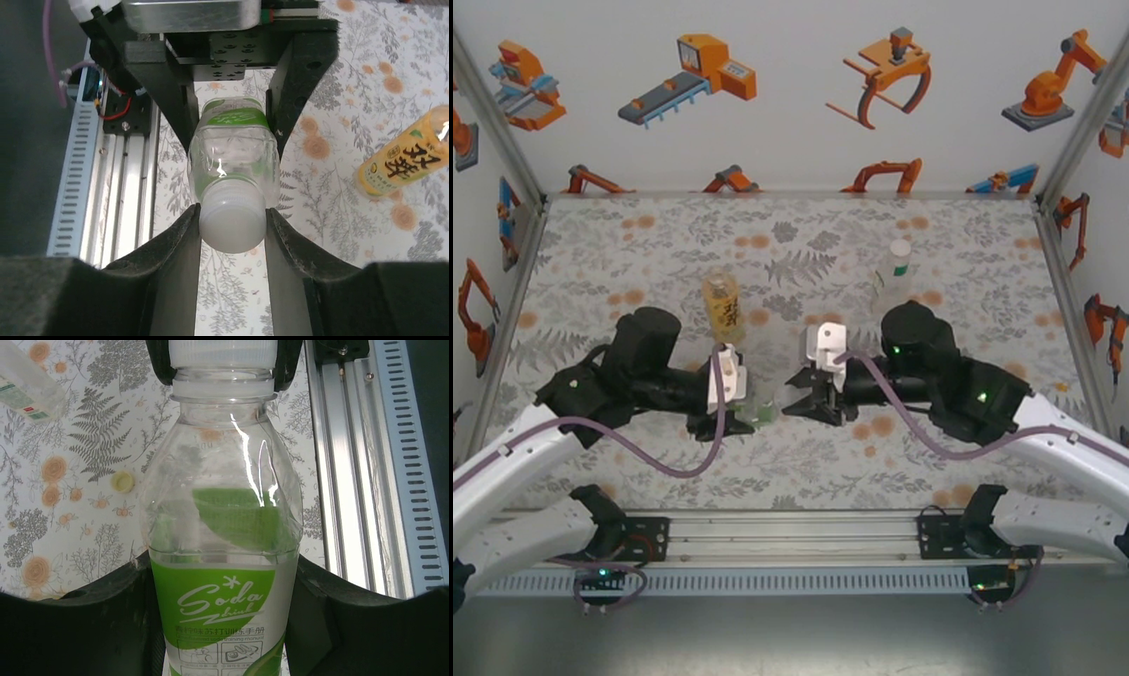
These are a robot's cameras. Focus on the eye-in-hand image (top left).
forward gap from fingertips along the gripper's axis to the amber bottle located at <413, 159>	0.151 m
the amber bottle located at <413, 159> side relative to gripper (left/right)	right
